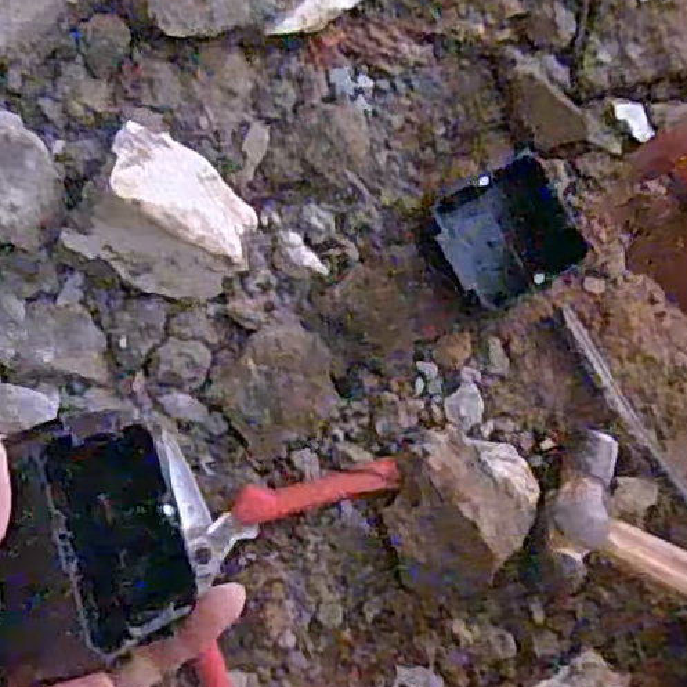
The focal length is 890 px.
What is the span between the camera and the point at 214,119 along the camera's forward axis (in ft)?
1.61

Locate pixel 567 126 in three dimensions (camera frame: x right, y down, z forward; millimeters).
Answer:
(128, -124, 509)

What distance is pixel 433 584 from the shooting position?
1.628 feet

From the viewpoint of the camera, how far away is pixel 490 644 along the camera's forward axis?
496 mm

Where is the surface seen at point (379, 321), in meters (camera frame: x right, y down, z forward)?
(0.020, -0.013, 0.504)

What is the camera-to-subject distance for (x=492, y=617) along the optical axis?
496 millimetres

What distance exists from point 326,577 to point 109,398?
0.15m

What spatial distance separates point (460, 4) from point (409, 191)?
11.6 cm

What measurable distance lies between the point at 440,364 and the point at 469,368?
0.055 feet

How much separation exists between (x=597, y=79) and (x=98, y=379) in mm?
327

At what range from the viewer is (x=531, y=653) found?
495 mm

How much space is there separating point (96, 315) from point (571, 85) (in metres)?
0.30

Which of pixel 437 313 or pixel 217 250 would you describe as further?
pixel 437 313

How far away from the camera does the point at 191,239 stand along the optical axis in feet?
1.48

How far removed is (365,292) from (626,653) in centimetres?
24.4

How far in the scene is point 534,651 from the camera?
0.49 meters

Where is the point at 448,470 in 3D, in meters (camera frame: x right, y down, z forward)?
(0.055, 0.066, 0.473)

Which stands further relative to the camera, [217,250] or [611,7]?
[611,7]

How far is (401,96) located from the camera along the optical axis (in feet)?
1.69

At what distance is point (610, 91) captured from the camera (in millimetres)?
511
